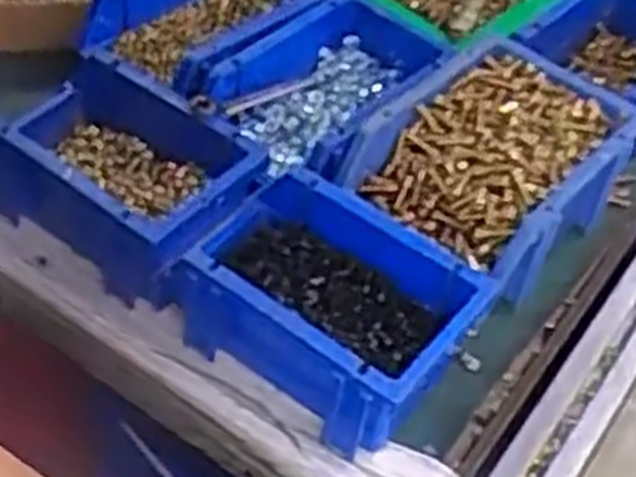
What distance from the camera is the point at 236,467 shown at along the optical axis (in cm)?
56.4

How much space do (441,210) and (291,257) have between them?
9.4 cm

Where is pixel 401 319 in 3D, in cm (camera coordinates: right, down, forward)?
(4.5, 4.4, 55.8)

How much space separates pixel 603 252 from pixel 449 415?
15.8 centimetres

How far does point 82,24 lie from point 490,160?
0.295 metres

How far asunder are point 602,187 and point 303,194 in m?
0.194

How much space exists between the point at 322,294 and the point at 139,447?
0.220 m

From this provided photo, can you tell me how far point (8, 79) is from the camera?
73.2 cm

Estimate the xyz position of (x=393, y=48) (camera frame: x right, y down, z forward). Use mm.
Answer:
(52, -131, 714)

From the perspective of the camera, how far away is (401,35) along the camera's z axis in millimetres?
706

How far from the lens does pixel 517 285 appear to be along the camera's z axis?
23.95 inches

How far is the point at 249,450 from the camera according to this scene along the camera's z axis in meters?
0.547

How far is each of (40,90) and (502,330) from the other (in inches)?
14.16

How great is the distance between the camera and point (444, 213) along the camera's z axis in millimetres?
603

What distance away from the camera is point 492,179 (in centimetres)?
60.0

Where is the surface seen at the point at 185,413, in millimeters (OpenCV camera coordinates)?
(-73, 96, 563)

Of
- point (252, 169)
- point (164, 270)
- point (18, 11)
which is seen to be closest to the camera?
point (164, 270)

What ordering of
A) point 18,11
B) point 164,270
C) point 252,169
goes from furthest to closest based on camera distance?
point 18,11 > point 252,169 > point 164,270

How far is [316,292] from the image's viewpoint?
0.572 m

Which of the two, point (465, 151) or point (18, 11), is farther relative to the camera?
point (18, 11)

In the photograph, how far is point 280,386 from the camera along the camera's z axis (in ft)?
1.861

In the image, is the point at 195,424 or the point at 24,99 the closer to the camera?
the point at 195,424

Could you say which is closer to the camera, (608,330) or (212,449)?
(212,449)
